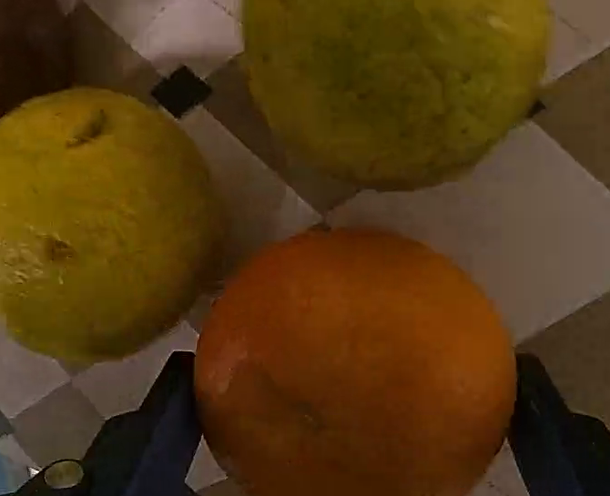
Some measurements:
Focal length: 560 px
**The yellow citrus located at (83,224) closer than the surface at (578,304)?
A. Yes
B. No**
A.

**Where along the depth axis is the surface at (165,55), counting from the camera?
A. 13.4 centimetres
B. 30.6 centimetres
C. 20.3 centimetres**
A.

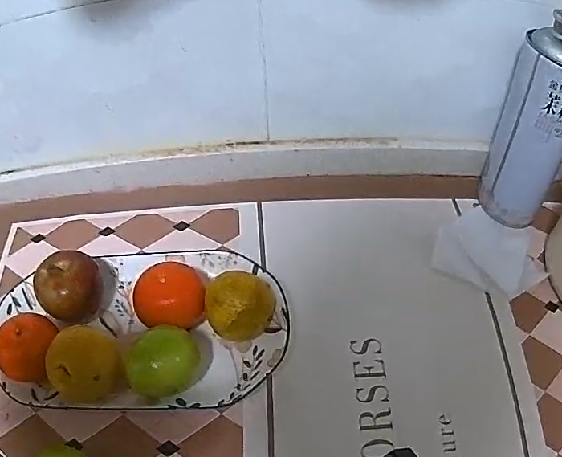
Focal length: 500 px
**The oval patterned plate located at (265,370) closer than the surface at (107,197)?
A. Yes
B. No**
A.

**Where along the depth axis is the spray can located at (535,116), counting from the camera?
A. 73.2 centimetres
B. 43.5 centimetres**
B.

